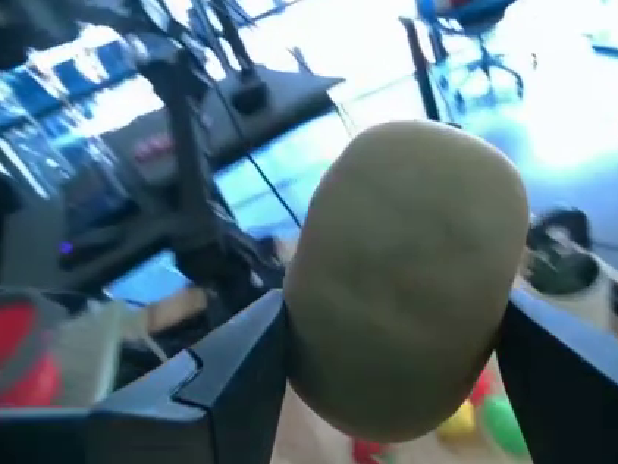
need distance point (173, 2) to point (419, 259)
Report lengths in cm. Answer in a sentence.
It's about 63.2 cm.
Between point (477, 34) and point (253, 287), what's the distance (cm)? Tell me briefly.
Somewhere around 272.5 cm.
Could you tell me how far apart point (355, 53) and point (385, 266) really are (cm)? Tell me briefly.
About 364.2 cm apart.
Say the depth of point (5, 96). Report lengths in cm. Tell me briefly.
310.4 cm, roughly.
